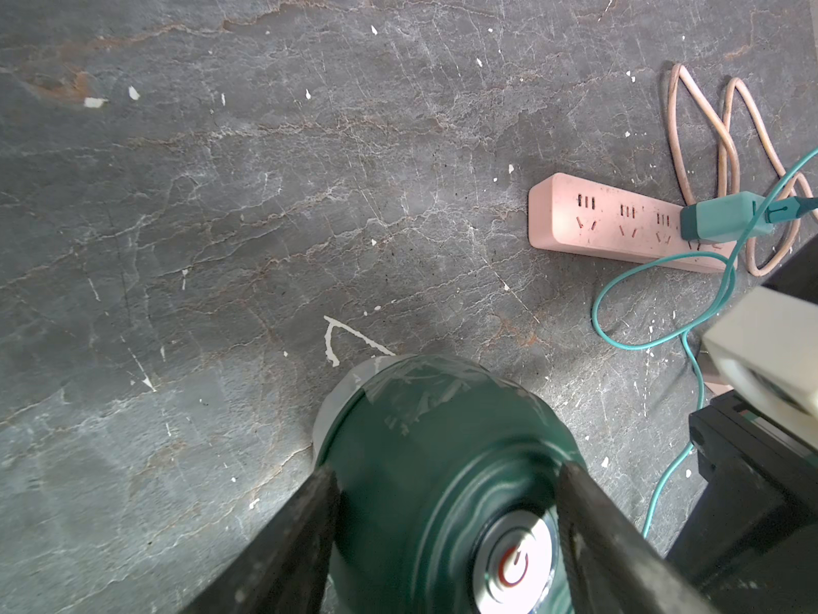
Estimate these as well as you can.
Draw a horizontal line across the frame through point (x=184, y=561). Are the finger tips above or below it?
Above.
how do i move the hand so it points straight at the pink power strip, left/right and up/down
9.9 cm to the right and 2.5 cm up.
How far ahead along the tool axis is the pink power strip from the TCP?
16.7 cm.
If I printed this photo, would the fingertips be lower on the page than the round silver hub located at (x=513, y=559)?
No.
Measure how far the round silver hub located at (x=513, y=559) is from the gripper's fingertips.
2.3 cm.
